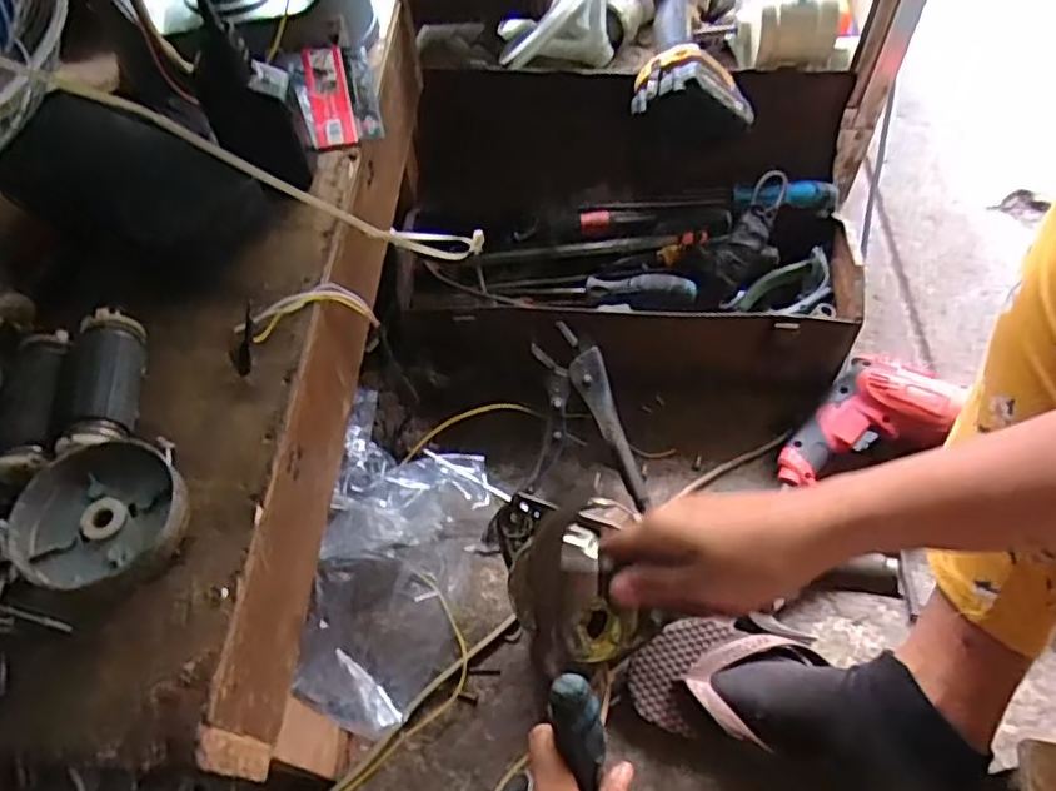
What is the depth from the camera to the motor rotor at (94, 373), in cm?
42.8
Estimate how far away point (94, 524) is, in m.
0.347
